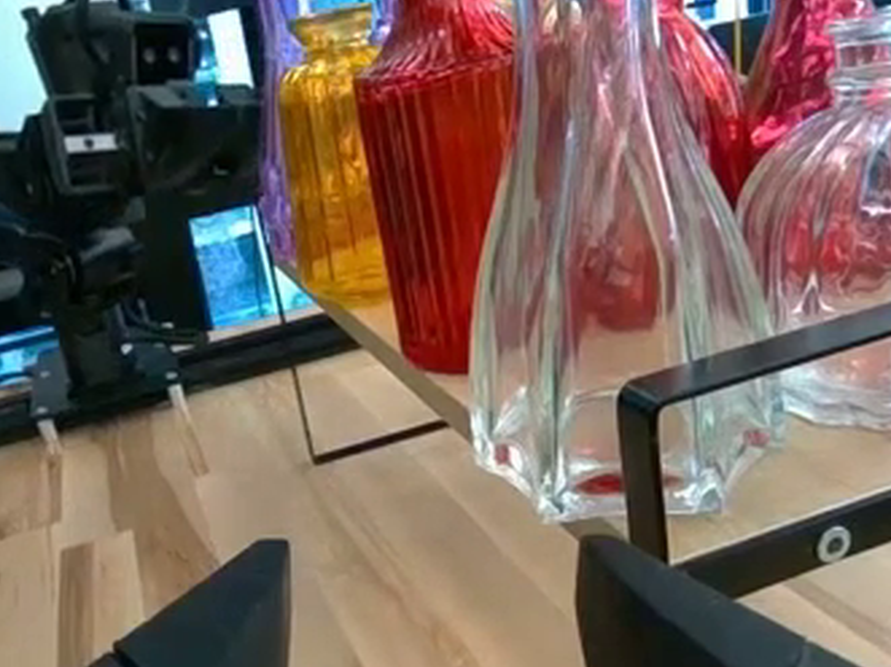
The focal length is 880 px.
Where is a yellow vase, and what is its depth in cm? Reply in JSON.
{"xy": [343, 270], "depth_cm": 36.6}
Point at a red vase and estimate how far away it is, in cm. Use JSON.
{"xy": [437, 76], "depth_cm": 23.3}
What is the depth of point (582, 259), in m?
0.17
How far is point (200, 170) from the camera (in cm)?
54.7
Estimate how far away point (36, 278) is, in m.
0.68
